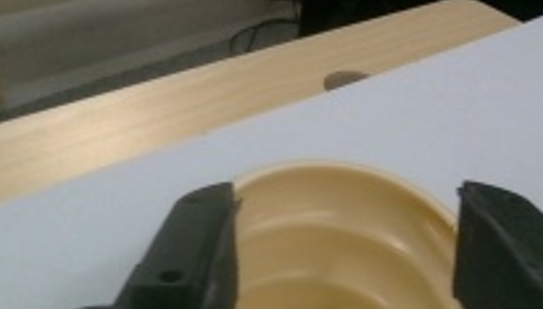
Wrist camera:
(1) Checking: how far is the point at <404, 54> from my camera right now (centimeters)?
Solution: 51 centimeters.
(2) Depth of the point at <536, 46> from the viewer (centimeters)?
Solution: Estimated at 50 centimeters.
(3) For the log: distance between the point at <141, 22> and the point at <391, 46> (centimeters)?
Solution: Around 133 centimeters, point to point.
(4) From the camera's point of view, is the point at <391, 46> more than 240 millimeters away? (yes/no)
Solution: yes
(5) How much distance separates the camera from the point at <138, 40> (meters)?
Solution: About 1.75 meters.
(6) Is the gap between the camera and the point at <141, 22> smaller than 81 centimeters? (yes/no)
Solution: no
